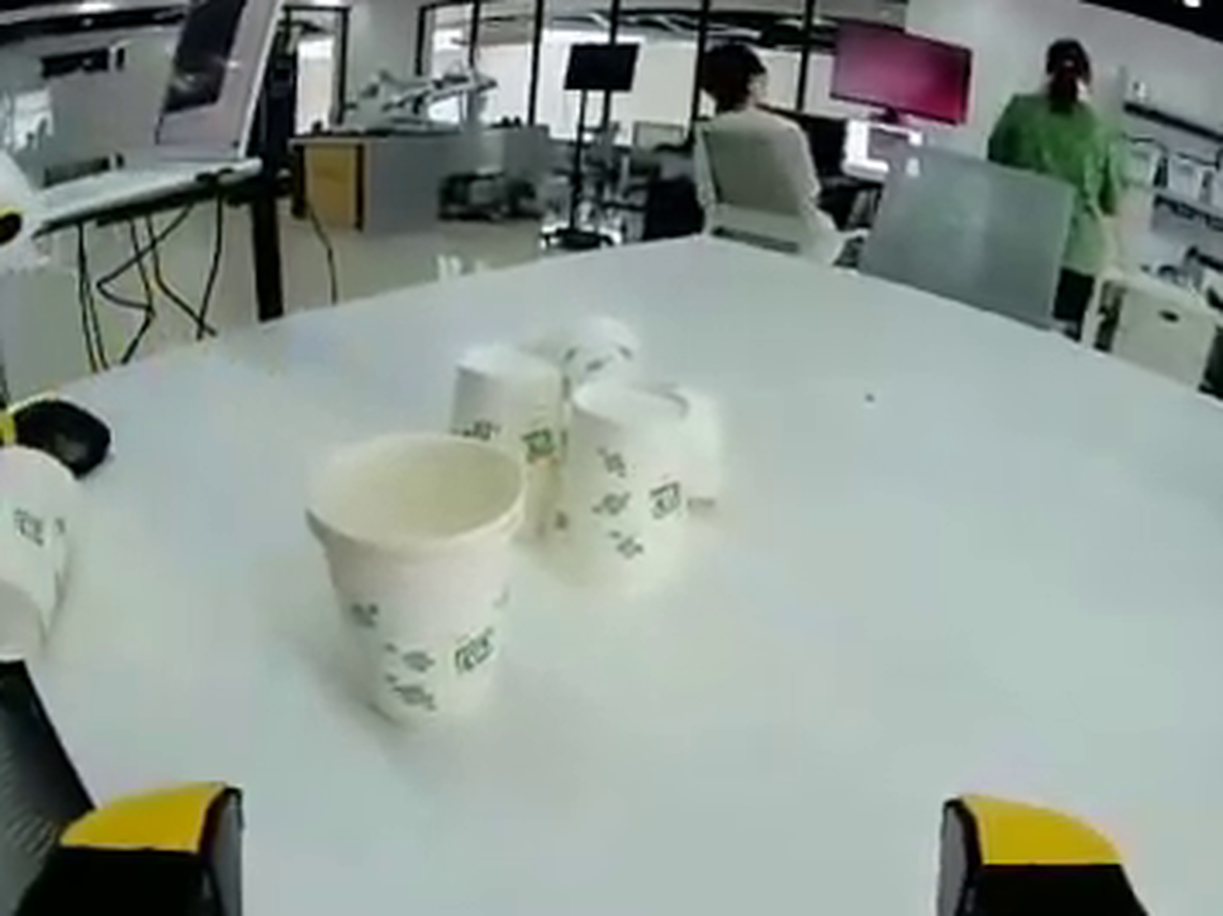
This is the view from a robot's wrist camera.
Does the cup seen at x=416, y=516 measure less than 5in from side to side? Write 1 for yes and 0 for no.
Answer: 1
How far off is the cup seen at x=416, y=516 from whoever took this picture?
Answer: 10.1in
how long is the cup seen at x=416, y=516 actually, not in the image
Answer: 4.1in
